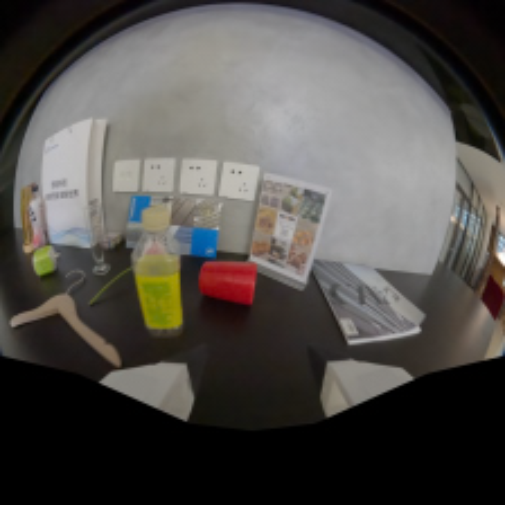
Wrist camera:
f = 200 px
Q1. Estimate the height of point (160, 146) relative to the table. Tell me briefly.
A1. Point (160, 146) is 0.259 metres above the table.

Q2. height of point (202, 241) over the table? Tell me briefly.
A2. Relative to the table, the height of point (202, 241) is 0.037 metres.

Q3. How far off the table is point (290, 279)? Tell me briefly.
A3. Measured up from the table, point (290, 279) is at 0.000 metres.

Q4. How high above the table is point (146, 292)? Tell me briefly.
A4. Measured up from the table, point (146, 292) is at 0.081 metres.

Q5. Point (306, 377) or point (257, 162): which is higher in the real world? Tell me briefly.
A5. Of point (306, 377) and point (257, 162), point (257, 162) is higher.

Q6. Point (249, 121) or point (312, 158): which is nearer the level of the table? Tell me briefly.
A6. Of point (249, 121) and point (312, 158), point (312, 158) is lower.

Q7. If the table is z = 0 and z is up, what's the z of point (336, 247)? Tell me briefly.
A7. Point (336, 247) is 0.051 metres above the table.

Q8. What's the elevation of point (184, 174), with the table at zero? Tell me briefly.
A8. Point (184, 174) is 0.191 metres above the table.

